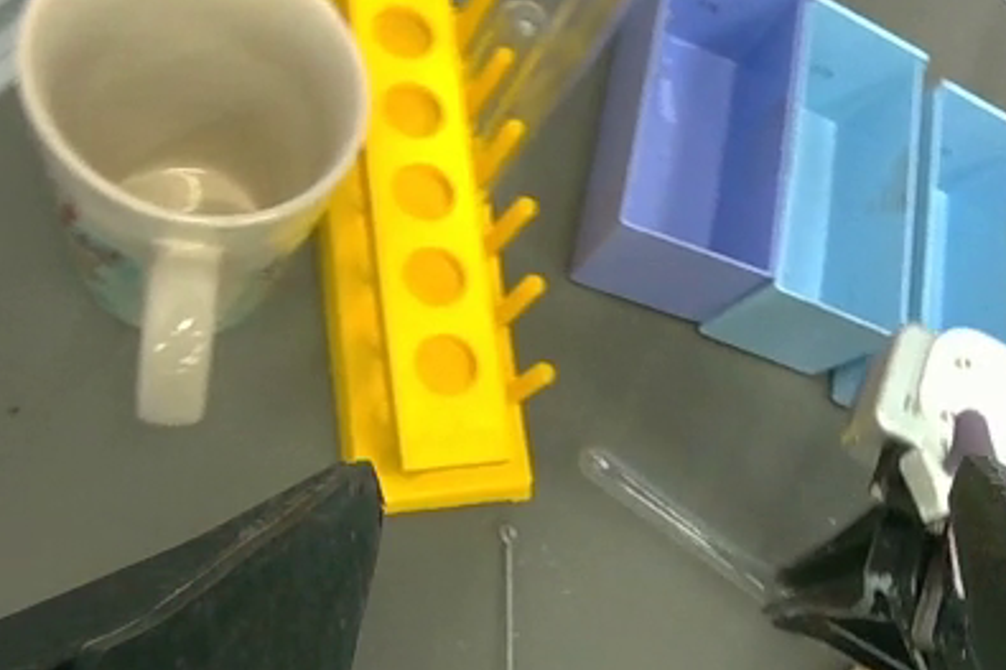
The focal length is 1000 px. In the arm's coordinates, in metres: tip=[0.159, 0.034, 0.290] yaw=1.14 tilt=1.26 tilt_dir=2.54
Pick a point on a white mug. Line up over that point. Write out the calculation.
White mug: at (192, 75)
Spot straight below the gripper: (323, 625)
Error right in the picture ≈ -0.079 m
Error up in the picture ≈ 0.176 m
Picture right, in the arm's axes = (cos(yaw), sin(yaw)) = (cos(1.14), sin(1.14)) = (0.418, 0.909)
Picture up, in the arm's axes = (-sin(yaw), cos(yaw)) = (-0.909, 0.418)
Move = error right × picture right + error up × picture up = -0.079 × (0.418, 0.909) + 0.176 × (-0.909, 0.418) = (-0.193, 0.002) m
Goal = tip + move = (0.159, 0.034) + (-0.193, 0.002) = (-0.034, 0.036) m
Distance to move = √((-0.193)² + 0.002²) = 0.193 m
Lined up already (within 0.02 m)? 0.193 ≥ 0.02, so no
